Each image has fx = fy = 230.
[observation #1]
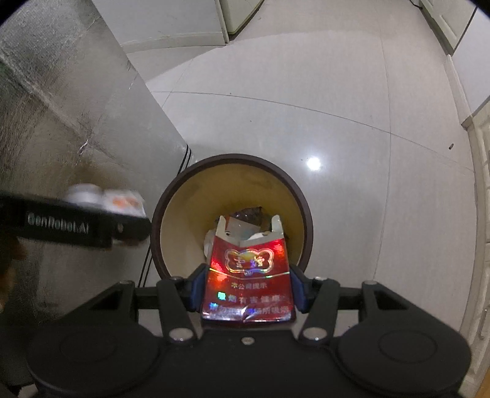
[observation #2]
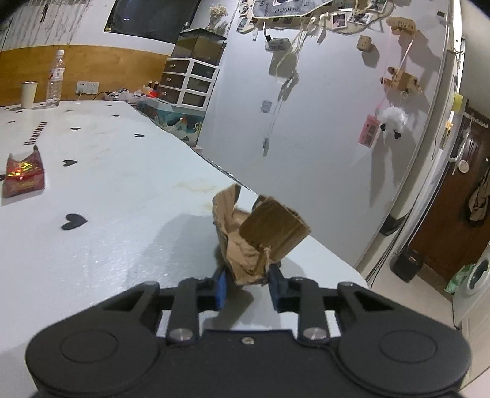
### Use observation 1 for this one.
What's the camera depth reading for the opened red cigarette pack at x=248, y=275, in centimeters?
12.2

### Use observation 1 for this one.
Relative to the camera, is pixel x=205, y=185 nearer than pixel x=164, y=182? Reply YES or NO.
YES

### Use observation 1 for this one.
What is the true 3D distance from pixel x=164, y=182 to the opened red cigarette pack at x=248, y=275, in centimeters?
49.5

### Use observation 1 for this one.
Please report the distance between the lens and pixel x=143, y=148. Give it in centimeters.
42.6

